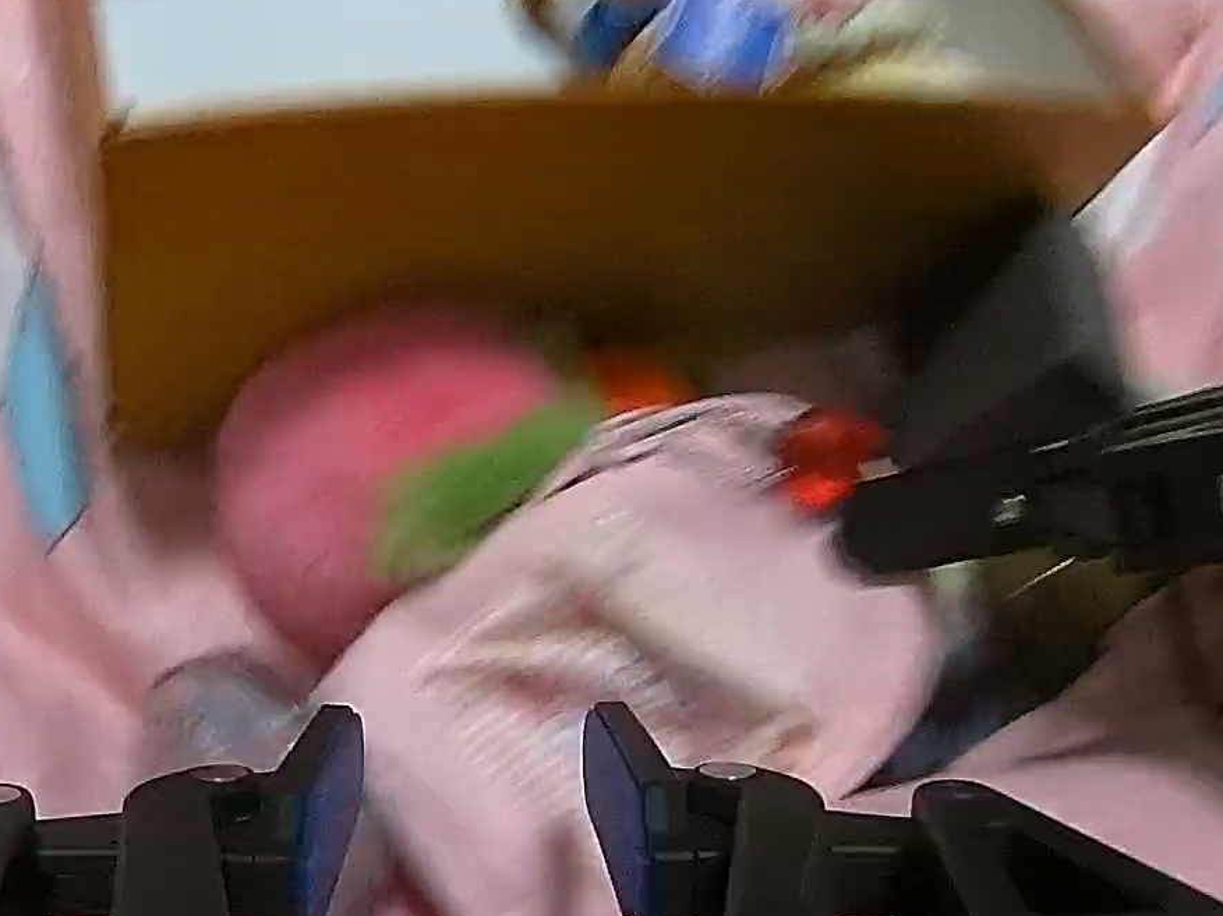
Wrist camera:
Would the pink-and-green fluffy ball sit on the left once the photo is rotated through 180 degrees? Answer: no
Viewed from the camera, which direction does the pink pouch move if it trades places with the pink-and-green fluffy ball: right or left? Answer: left
